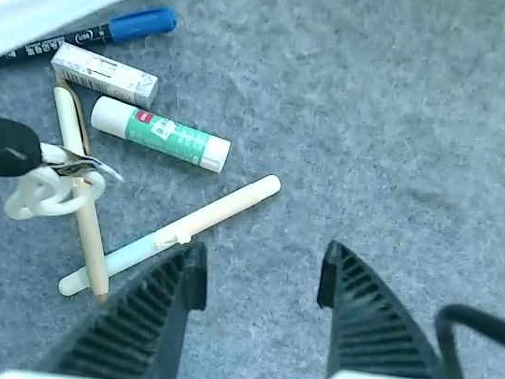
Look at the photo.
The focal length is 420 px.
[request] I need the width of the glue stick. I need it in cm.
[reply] Just about 1.9 cm.
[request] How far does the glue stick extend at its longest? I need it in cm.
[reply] I make the glue stick about 8.4 cm.
